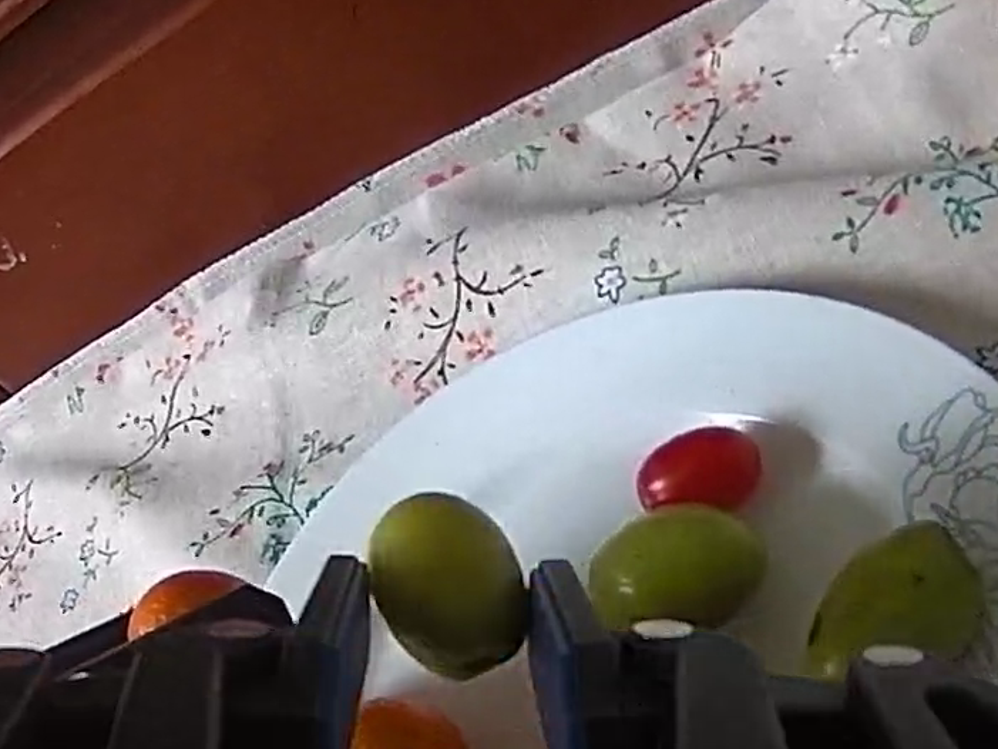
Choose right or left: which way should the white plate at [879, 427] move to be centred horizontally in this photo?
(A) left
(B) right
A

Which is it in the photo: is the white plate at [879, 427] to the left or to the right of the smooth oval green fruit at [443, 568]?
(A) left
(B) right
B

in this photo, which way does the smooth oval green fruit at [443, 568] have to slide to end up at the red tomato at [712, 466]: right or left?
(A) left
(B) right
B

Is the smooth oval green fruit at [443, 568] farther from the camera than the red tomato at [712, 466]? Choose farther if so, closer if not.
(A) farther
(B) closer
B

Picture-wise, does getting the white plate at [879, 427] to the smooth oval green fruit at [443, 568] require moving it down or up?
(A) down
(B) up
A

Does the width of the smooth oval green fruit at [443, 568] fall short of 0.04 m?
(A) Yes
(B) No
A

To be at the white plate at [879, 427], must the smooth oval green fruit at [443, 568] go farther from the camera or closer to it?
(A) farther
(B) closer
A

